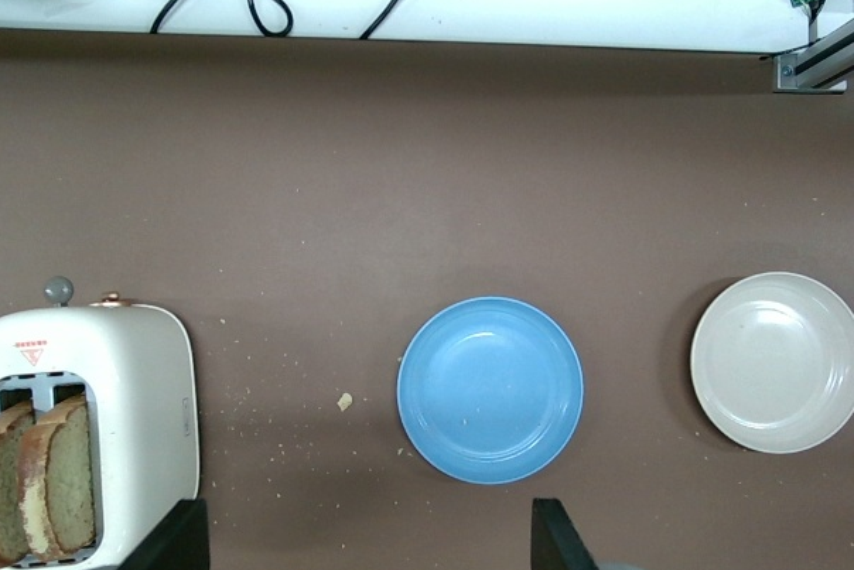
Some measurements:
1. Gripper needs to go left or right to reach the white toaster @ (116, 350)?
Left
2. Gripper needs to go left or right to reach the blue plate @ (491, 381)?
Right
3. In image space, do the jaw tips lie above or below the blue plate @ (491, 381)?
Below
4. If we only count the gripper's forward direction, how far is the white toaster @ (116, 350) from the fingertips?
Approximately 27.2cm
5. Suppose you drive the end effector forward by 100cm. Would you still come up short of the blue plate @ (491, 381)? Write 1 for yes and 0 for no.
0
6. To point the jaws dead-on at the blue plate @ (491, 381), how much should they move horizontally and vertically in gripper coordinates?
Right by 10.2cm, down by 6.0cm
